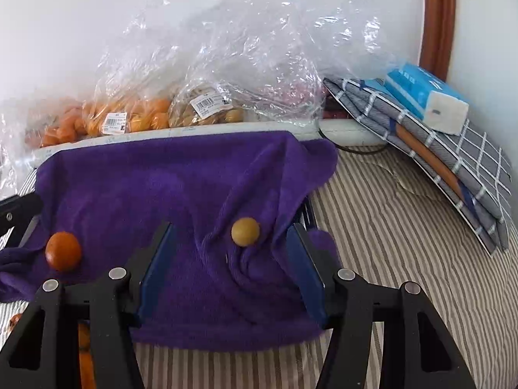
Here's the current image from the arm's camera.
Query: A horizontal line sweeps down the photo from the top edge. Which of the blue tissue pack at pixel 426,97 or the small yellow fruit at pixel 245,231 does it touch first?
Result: the blue tissue pack
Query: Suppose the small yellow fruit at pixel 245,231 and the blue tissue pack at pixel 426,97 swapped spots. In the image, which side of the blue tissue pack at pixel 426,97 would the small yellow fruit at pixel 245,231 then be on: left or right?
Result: right
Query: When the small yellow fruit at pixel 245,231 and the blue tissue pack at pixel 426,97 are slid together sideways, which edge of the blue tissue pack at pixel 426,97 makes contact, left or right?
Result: left
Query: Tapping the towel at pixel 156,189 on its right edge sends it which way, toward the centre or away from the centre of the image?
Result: away from the centre
